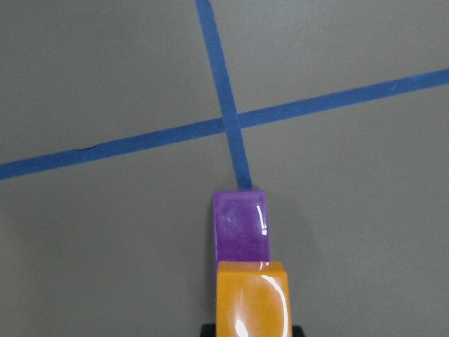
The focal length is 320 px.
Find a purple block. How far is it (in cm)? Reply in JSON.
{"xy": [240, 225], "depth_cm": 18.9}
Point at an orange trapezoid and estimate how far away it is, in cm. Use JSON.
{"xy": [252, 298], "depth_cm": 14.6}
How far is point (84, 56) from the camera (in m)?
0.213
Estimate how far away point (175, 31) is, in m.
0.213
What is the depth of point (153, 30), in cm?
21.3
